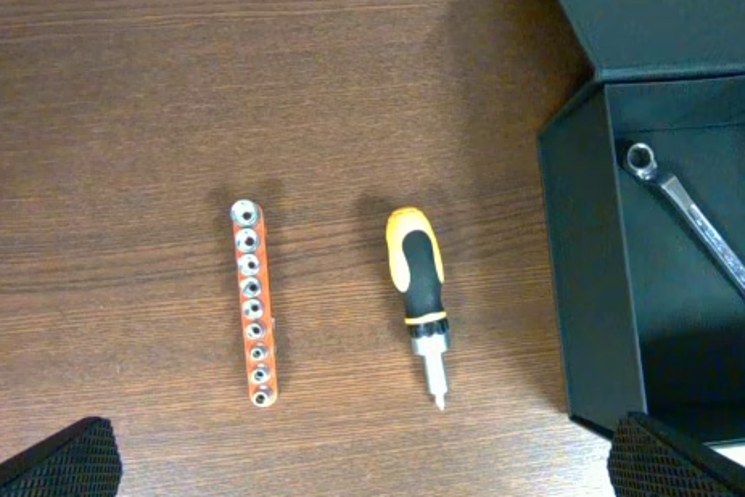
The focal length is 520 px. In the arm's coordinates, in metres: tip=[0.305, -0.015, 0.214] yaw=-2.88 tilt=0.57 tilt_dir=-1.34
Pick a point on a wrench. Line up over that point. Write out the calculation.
Wrench: at (641, 160)
Spot straight below the gripper: (358, 357)
Gap right in the picture ≈ 0.178 m
Gap up in the picture ≈ 0.127 m
Picture right, in the arm's axes = (cos(yaw), sin(yaw)) = (cos(-2.88), sin(-2.88)) = (-0.966, -0.259)
Picture up, in the arm's axes = (-sin(yaw), cos(yaw)) = (0.259, -0.966)
Move = gap right × picture right + gap up × picture up = 0.178 × (-0.966, -0.259) + 0.127 × (0.259, -0.966) = (-0.139, -0.169) m
New position = tip + move = (0.305, -0.015) + (-0.139, -0.169) = (0.166, -0.184) m
Length of the move = √((-0.139)² + (-0.169)²) = 0.219 m
Lined up before the move (within 0.02 m)? 0.219 ≥ 0.02, so no
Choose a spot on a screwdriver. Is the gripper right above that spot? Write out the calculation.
Screwdriver: at (415, 258)
Spot straight below the gripper: (358, 357)
Gap right in the picture ≈ 0.031 m
Gap up in the picture ≈ 0.058 m
Picture right, in the arm's axes = (cos(yaw), sin(yaw)) = (cos(-2.88), sin(-2.88)) = (-0.966, -0.259)
Picture up, in the arm's axes = (-sin(yaw), cos(yaw)) = (0.259, -0.966)
Move = gap right × picture right + gap up × picture up = 0.031 × (-0.966, -0.259) + 0.058 × (0.259, -0.966) = (-0.015, -0.064) m
New position = tip + move = (0.305, -0.015) + (-0.015, -0.064) = (0.290, -0.079) m
Length of the move = √((-0.015)² + (-0.064)²) = 0.066 m
Lined up (within 0.02 m)? 0.066 ≥ 0.02, so no
